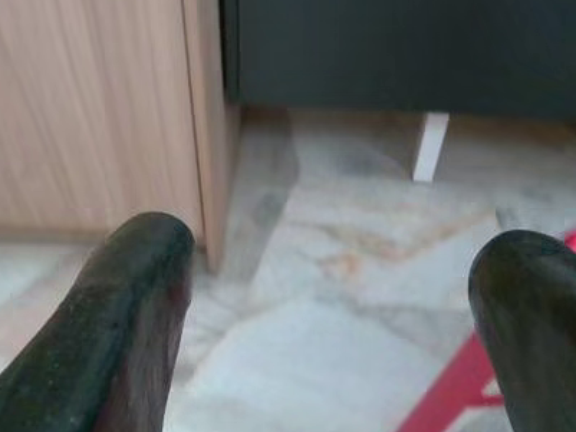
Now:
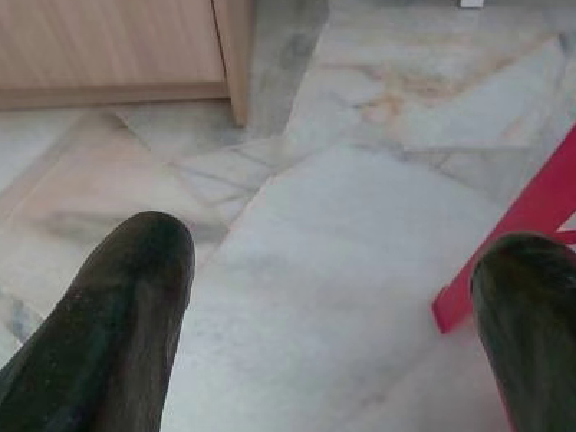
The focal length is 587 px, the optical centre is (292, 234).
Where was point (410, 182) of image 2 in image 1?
[362, 336]
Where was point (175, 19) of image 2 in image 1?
[167, 183]
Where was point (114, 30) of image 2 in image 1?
[111, 187]
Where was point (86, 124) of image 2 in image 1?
[72, 260]
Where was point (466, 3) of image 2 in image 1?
[417, 178]
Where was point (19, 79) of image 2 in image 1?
[18, 219]
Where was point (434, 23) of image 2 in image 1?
[390, 193]
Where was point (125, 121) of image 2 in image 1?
hidden
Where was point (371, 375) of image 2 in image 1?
out of view
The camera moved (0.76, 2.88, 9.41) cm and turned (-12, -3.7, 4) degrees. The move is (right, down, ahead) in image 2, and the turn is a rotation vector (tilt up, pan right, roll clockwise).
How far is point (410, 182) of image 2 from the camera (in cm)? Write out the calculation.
In image 1: (362, 336)
Lens distortion: small
Corrected for the turn = (362, 336) rotated by (12, 3.7, -4) degrees = (402, 206)
Parallax in y = 206 - 182 = 24 px
Pixels from centre = 206 - 234 = -28 px
Depth = (focal length · move down - pixels from centre · move ahead) / parallax = (587 · 2.88 - (-28) · 9.41) / 24 = (1690.56 - (-263.48)) / 24 = 1954.04 / 24 = 81.4 cm
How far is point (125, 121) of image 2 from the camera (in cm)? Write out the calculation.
In image 1: hidden, so can't triangulate
Estimated depth ≈ 88.4 cm
